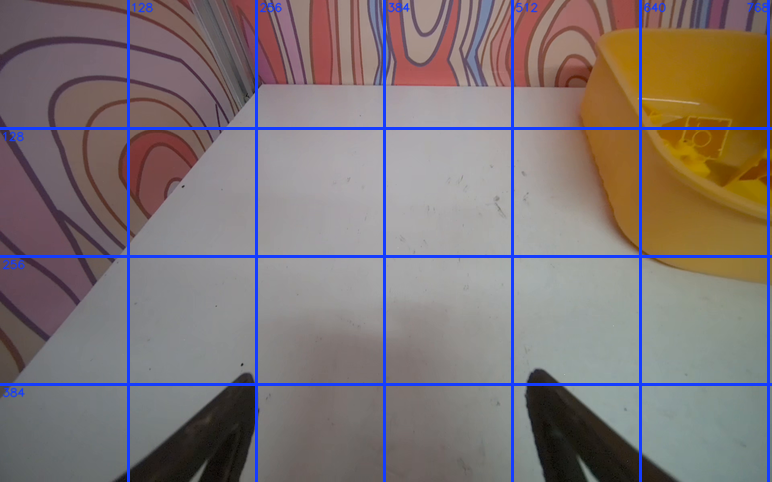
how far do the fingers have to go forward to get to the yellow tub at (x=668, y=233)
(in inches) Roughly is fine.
4 inches forward.
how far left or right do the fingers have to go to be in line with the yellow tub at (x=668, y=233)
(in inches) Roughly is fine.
Roughly 7 inches right for the yellow tub at (x=668, y=233).
